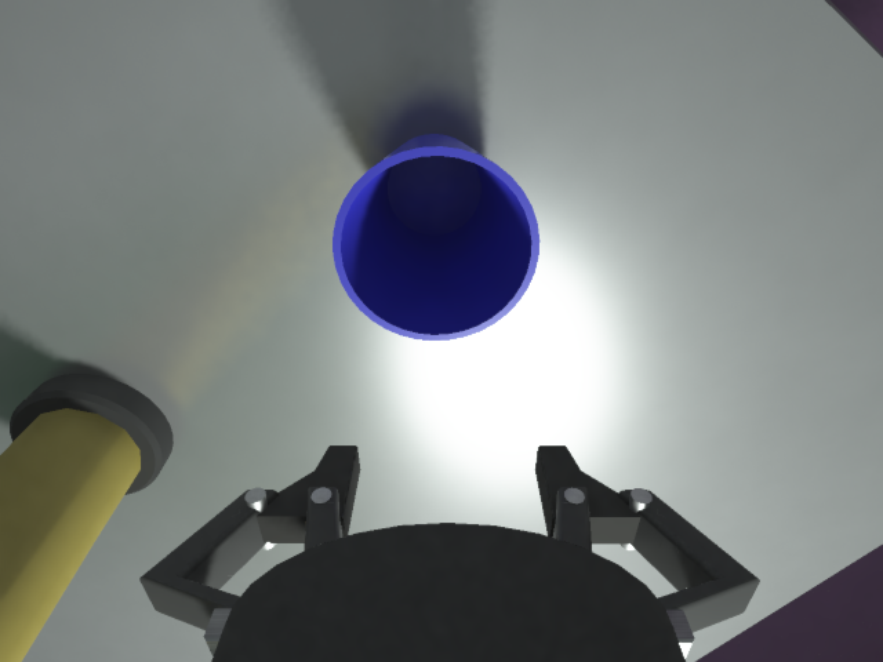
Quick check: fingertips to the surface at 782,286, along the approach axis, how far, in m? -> 0.170 m
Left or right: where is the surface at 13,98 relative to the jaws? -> Left
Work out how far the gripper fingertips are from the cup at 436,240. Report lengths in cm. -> 15.4 cm
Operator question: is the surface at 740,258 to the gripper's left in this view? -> No
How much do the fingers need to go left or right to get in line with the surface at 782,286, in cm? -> Right 19.4 cm
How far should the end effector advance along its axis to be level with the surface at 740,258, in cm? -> 16.9 cm
